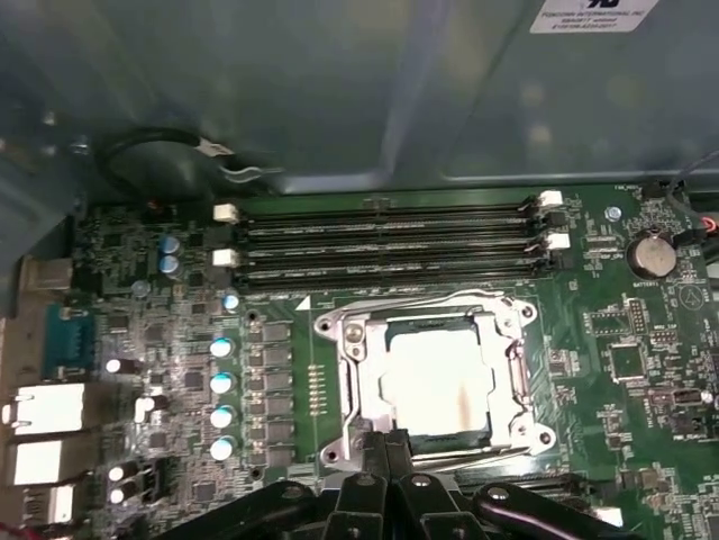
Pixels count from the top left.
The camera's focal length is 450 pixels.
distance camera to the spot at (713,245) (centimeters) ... 23
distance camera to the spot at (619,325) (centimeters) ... 21
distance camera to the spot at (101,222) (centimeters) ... 21
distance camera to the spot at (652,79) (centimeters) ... 15
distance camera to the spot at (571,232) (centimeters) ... 22
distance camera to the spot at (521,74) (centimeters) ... 14
